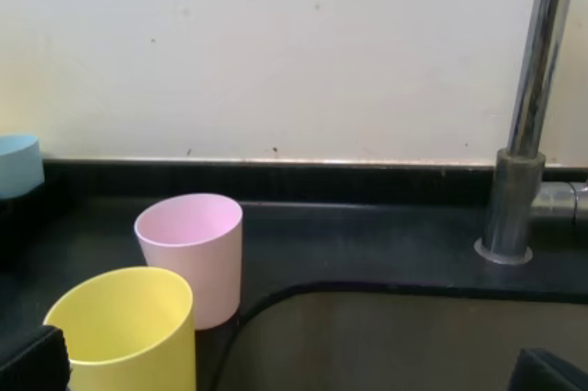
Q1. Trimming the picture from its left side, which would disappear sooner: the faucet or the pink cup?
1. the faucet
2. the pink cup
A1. 2

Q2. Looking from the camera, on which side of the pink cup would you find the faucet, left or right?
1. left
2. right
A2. 2

